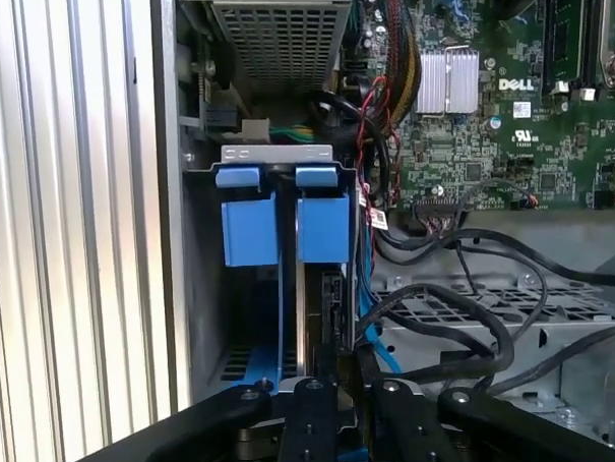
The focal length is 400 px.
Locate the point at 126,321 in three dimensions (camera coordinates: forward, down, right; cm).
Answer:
(31.7, 7.1, -14.3)

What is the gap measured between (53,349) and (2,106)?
0.19 metres

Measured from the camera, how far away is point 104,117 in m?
0.30

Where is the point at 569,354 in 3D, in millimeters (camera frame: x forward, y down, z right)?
(212, 66, 141)

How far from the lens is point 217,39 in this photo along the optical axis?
18.0cm

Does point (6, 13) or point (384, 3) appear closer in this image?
point (384, 3)

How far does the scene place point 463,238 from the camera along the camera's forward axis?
30.1 centimetres

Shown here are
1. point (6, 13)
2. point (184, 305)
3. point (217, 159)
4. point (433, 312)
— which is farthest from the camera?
point (6, 13)

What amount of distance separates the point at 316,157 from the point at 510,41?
0.22m

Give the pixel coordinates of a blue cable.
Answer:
(376, 340)

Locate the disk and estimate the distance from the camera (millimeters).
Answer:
(328, 297), 170 millimeters

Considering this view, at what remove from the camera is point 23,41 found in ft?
0.97

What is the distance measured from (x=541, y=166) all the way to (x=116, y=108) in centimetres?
32.3

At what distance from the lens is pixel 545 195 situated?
304 mm

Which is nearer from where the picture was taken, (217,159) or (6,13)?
(217,159)

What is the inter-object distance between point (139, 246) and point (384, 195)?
0.625 feet

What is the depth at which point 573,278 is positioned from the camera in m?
0.29

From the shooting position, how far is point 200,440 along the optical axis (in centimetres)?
8.5

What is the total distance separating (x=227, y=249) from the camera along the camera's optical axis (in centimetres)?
16.1
